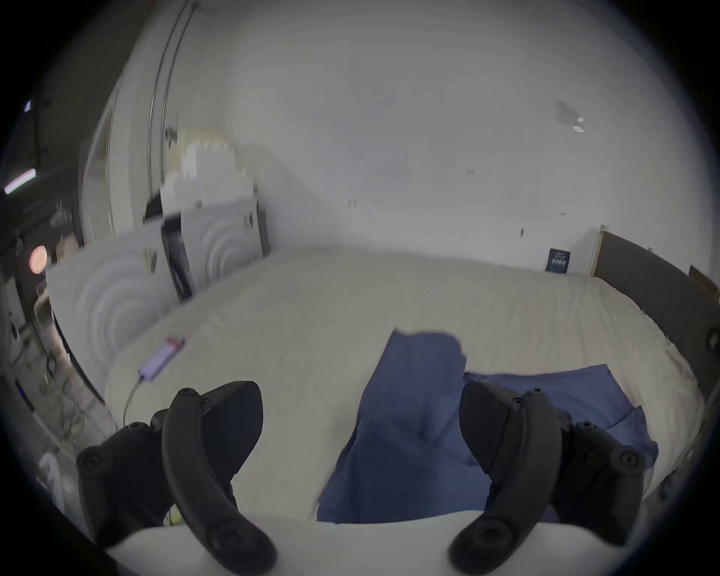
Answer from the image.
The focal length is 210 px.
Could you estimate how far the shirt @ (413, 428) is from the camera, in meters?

0.262 m.

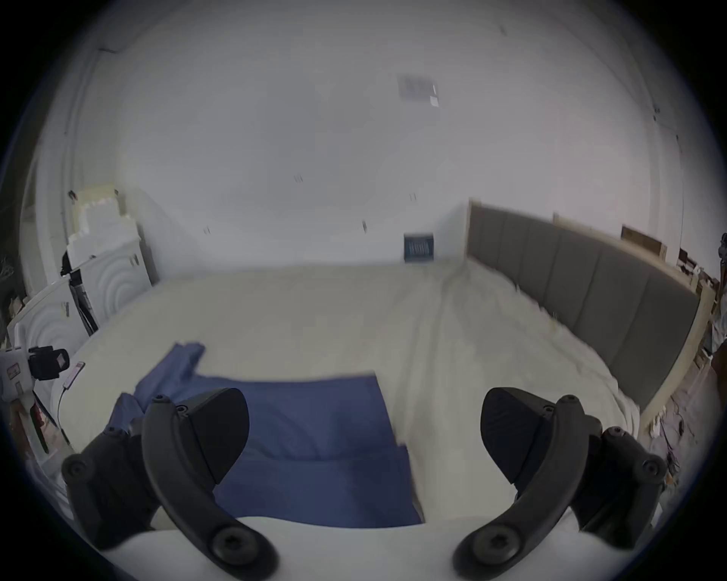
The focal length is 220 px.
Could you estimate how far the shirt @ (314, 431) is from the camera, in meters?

0.315 m.

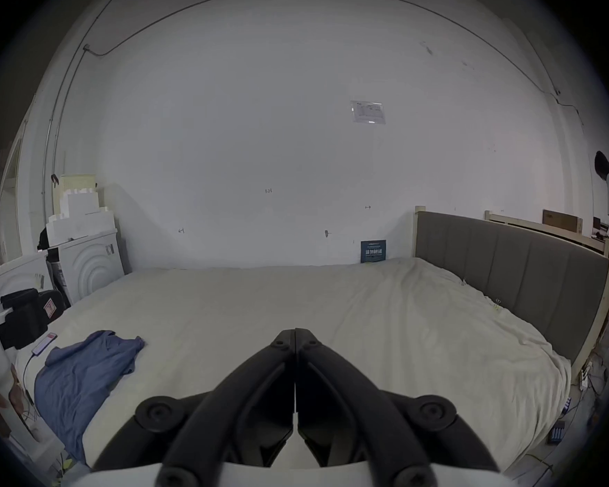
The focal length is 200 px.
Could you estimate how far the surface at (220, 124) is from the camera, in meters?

1.056 m.

